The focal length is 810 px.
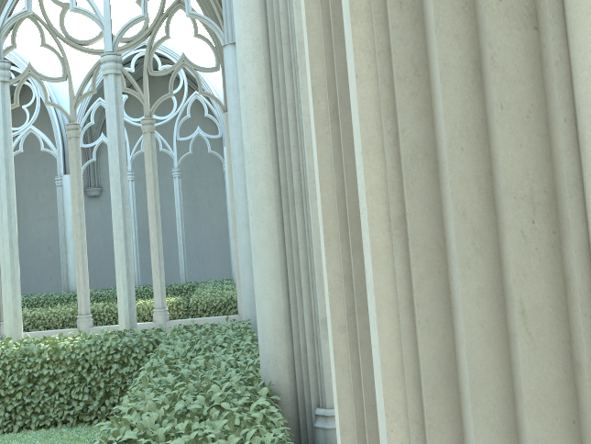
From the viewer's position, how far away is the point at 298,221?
14.9ft

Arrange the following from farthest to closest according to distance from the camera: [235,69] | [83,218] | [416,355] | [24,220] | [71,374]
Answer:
1. [24,220]
2. [83,218]
3. [235,69]
4. [71,374]
5. [416,355]

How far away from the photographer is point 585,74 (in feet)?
2.54

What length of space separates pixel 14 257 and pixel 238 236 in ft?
8.36

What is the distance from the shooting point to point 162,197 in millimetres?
26384

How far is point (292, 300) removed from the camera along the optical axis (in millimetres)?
4608

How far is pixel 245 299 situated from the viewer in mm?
9261

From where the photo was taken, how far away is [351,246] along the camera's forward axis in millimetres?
1294

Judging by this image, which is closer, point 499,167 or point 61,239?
point 499,167

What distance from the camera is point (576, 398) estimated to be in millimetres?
819

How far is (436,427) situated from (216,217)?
25.8 meters

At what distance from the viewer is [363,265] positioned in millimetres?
1296

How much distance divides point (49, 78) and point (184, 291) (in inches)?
338

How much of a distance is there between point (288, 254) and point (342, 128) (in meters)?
3.34

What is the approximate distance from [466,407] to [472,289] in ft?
0.40

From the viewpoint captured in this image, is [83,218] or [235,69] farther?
[83,218]

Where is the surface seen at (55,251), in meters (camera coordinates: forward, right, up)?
(26.01, -7.74, -0.96)

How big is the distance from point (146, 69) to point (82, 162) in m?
13.0

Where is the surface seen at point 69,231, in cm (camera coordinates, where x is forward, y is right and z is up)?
(2168, -608, -26)

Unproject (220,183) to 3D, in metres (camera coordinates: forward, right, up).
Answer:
(26.56, -2.47, 1.25)

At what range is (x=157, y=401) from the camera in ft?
15.4

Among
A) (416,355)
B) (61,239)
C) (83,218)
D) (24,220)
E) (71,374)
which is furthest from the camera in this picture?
(24,220)
